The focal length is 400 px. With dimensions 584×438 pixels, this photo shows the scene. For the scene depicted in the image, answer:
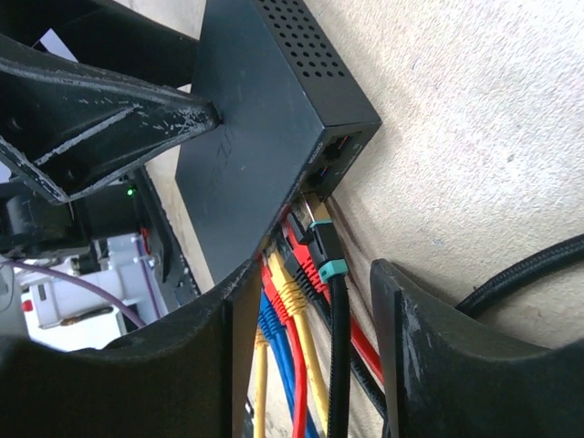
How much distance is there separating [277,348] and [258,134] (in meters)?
0.114

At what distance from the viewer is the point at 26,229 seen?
0.405 m

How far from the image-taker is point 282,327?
204mm

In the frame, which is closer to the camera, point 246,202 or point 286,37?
point 286,37

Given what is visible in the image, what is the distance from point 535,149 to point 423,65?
4.2 cm

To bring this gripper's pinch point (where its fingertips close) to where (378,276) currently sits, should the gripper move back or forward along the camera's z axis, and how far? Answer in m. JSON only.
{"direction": "back", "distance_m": 0.020}

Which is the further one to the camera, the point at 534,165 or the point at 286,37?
the point at 286,37

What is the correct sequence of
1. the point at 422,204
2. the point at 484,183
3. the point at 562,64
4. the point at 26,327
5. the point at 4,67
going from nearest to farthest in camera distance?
the point at 562,64
the point at 484,183
the point at 422,204
the point at 4,67
the point at 26,327

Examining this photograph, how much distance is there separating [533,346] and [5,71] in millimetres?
198

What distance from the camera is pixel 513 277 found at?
10.0 centimetres

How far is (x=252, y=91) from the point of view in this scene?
0.158 m

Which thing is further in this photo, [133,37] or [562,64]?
[133,37]

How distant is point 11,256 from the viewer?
0.424 metres

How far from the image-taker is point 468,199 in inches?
4.36

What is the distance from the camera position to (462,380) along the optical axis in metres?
0.054

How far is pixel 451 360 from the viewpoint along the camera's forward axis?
0.059m

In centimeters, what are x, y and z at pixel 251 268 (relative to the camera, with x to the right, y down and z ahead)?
(-1.3, 1.6, 13.1)

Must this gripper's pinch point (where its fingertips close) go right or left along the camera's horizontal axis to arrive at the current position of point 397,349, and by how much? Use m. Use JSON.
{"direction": "right", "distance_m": 0.018}

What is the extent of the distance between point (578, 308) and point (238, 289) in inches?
3.38

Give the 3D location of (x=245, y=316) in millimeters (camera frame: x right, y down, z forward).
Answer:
(-13, 27, 111)

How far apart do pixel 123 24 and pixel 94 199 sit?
0.959 ft

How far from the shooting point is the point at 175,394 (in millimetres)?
61

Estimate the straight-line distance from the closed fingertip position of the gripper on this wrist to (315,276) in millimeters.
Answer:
18

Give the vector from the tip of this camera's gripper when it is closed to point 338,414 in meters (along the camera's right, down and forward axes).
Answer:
(0.007, 0.037, -0.018)

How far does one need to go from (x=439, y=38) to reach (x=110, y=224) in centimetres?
43.8

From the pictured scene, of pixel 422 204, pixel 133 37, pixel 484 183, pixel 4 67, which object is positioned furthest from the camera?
pixel 133 37

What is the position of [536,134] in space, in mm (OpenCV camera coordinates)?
(59, -20, 91)
